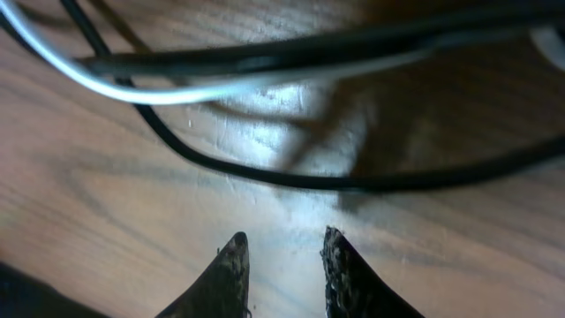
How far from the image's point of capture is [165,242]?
0.151 metres

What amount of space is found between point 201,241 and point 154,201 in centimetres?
2.9

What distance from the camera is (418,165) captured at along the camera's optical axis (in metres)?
0.086

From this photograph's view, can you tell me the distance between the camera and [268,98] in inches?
3.49

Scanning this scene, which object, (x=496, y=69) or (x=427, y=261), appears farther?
(x=427, y=261)

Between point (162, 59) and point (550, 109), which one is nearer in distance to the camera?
point (550, 109)

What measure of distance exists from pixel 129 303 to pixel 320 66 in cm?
22.4

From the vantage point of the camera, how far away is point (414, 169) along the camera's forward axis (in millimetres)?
87

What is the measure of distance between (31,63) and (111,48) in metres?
0.042

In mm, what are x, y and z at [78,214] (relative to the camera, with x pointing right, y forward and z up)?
(-115, 162, -32)

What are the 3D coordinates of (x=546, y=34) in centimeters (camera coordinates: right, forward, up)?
(5.7, 6.1, 2.6)

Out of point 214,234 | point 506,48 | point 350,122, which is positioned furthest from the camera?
point 214,234

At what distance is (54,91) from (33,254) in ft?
0.556

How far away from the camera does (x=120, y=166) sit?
0.128 metres

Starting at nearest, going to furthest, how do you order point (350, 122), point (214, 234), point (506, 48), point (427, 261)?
point (506, 48), point (350, 122), point (427, 261), point (214, 234)

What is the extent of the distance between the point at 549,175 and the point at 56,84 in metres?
0.168

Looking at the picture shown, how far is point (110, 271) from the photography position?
0.191m

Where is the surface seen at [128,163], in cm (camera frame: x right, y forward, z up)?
(-6.6, 12.5, -0.3)

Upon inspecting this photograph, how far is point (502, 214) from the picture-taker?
0.087 meters

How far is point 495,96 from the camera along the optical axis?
7.0cm

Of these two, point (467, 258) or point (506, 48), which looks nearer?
point (506, 48)

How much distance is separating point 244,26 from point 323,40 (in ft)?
0.074

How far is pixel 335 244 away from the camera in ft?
0.293
